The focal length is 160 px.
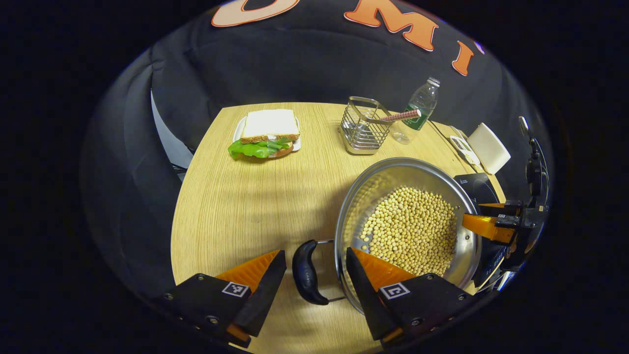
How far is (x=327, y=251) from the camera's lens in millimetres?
199

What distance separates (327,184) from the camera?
10.46 inches

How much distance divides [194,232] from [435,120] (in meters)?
1.040

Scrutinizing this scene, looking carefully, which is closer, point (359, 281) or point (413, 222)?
point (359, 281)

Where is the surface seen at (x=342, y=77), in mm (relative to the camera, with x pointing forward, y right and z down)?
(430, 97, -397)

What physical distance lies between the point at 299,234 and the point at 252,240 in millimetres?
67

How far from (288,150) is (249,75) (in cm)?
38.1

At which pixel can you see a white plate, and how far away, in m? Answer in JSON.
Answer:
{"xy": [297, 145], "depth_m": 0.300}

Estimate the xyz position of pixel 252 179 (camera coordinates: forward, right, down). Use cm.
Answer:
(25.5, -10.6, -0.1)

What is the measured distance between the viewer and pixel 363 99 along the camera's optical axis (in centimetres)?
29.8

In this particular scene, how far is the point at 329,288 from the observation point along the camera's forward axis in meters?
0.165

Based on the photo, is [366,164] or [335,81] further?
[335,81]

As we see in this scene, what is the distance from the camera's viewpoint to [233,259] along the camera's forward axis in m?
0.169

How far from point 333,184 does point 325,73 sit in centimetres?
43.5

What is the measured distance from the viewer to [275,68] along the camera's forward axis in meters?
0.372

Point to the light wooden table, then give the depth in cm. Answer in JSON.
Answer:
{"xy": [255, 206], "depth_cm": 22.5}

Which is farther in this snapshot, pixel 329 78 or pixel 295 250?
pixel 329 78

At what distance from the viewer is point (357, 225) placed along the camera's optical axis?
0.212 m

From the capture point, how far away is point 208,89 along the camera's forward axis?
0.377 m
